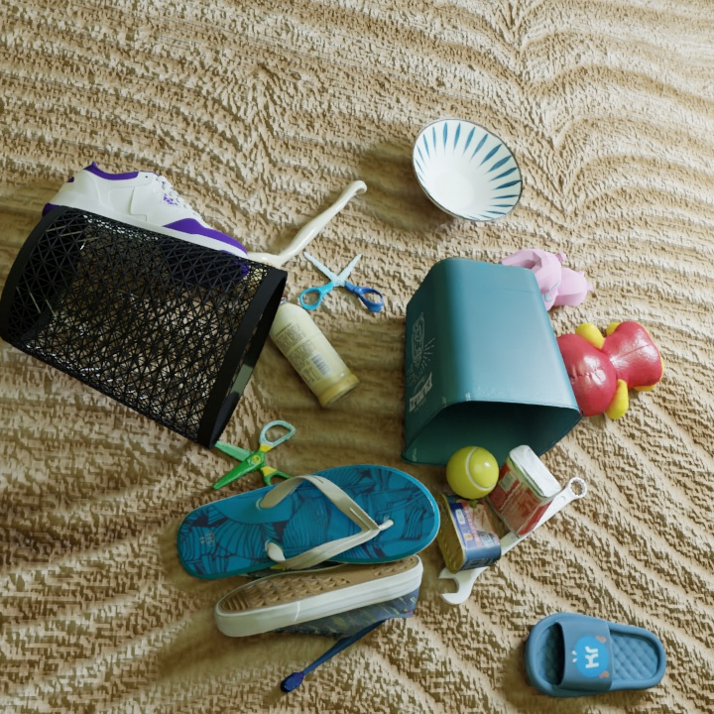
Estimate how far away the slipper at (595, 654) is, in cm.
116.0
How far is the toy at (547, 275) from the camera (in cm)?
132.4
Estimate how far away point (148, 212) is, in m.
1.064
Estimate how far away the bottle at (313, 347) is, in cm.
115.0
